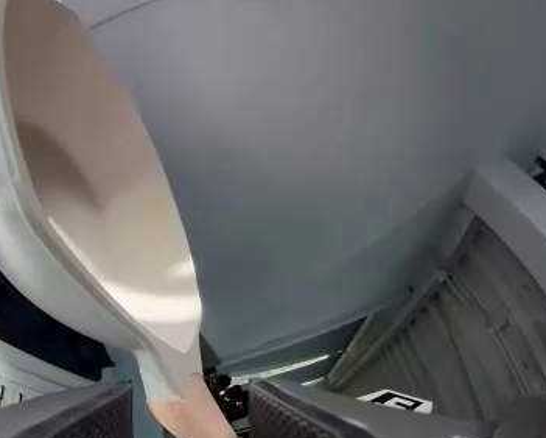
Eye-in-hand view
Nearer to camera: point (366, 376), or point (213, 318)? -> point (213, 318)
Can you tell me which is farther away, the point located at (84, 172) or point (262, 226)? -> point (262, 226)
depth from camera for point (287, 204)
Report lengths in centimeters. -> 85.1 cm
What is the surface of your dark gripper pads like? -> They have a fine, mesh-like texture.
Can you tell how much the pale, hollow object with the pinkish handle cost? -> No, I can't tell its price from a photo.
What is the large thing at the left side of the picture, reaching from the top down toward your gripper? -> It is a smooth, off-white, hollow object that narrows to a pinkish handle, like a scoop or a pan.
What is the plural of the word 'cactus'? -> The plural of 'cactus' is 'cacti', though 'cactuses' is also accepted.
